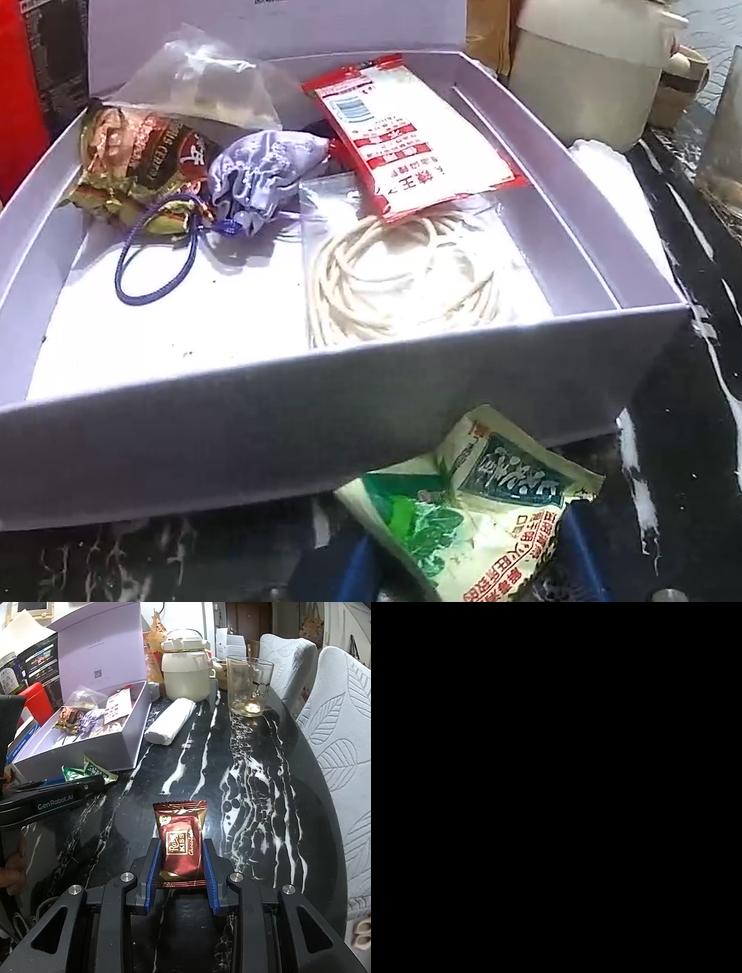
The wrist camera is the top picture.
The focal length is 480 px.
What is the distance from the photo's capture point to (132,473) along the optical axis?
0.108 m

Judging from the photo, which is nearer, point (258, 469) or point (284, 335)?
point (258, 469)

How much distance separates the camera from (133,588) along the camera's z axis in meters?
0.109

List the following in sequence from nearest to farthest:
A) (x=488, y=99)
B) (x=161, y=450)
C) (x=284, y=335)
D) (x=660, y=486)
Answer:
1. (x=161, y=450)
2. (x=660, y=486)
3. (x=284, y=335)
4. (x=488, y=99)

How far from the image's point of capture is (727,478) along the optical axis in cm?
12.4

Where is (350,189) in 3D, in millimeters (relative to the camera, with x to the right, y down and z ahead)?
(-9, -46, 196)

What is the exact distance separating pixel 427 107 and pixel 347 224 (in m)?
0.075

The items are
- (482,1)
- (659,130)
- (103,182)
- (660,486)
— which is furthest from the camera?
(659,130)

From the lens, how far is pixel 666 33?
210mm

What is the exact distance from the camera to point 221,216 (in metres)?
0.193

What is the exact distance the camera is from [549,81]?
0.829ft

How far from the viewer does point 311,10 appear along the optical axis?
0.236 meters

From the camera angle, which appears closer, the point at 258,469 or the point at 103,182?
the point at 258,469

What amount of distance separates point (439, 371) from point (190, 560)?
9.0 centimetres

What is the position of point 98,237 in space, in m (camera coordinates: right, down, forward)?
(-0.143, -0.038, 0.222)

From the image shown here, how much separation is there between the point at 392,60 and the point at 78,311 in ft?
0.675

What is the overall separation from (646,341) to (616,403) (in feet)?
0.095

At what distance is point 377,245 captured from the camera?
17.5 centimetres

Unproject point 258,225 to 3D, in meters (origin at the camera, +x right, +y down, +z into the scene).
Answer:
(-0.047, -0.032, 0.196)

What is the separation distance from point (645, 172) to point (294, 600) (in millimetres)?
319

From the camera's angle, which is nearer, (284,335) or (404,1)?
(284,335)

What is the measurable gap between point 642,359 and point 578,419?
2.7 centimetres

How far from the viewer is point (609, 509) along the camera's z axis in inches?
4.77
